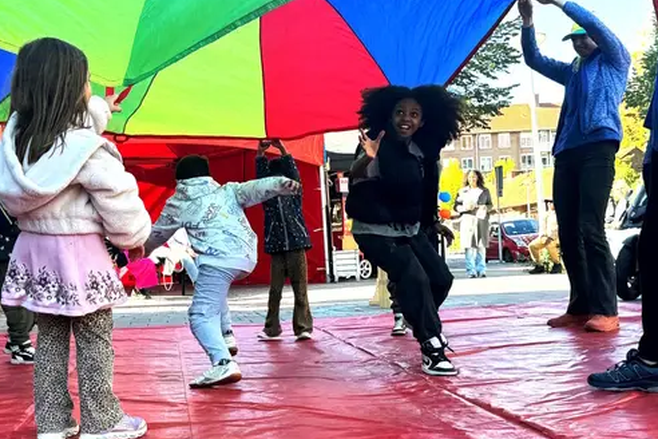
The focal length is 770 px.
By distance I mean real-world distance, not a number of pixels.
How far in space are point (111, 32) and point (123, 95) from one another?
13.5 inches

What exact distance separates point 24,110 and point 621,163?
3701cm

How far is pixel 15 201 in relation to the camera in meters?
2.88

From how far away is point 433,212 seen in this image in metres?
4.54

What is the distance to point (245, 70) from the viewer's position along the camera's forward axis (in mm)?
6238

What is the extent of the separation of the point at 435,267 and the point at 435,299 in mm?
206

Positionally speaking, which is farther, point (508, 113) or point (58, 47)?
point (508, 113)

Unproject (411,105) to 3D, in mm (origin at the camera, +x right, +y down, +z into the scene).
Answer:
(466, -651, 4384)

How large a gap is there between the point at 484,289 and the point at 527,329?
509 cm

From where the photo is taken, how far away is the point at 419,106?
4.45m

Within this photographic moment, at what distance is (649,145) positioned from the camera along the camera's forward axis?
3439 millimetres

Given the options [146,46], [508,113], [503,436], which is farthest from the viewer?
[508,113]

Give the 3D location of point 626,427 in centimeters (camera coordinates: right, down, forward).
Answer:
(110, 77, 293)

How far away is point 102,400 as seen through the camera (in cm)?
307

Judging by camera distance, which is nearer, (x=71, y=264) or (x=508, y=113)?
(x=71, y=264)

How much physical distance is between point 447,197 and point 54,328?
13.9 metres

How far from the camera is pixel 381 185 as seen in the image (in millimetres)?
4332

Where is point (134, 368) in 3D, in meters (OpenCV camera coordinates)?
(-1.23, 0.94, 4.83)

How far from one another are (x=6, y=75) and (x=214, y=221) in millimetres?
2880

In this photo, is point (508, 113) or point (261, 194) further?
point (508, 113)

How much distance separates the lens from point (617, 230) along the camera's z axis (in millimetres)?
8856

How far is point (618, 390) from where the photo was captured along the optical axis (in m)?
3.52

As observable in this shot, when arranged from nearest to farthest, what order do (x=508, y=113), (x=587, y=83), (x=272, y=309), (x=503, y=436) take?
(x=503, y=436) < (x=587, y=83) < (x=272, y=309) < (x=508, y=113)
